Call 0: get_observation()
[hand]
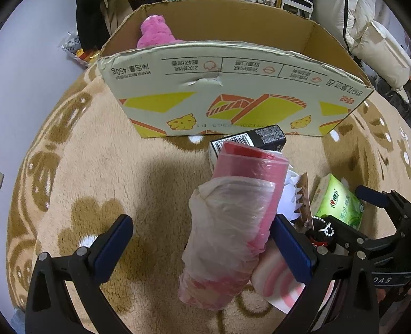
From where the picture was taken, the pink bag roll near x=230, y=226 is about 9 cm away.
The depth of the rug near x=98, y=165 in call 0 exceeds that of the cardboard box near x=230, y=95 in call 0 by 4 cm.
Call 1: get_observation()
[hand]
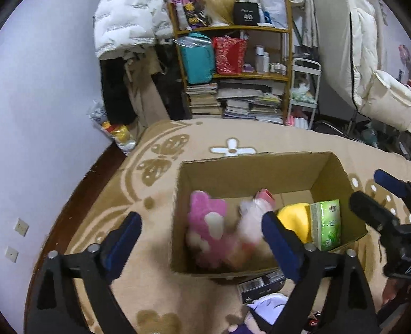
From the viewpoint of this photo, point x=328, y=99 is 101 cm away.
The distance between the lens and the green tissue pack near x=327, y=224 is 17 cm.
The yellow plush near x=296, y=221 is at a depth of 20 cm.
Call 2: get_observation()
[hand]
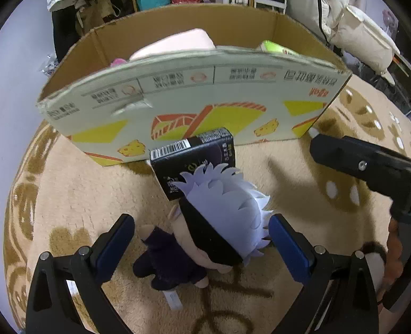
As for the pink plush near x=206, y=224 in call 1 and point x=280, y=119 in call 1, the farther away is point x=280, y=119 in call 1.
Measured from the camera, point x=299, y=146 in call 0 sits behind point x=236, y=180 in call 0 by 9 cm.
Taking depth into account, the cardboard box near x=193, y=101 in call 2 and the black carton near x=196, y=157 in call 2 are 4 cm apart.
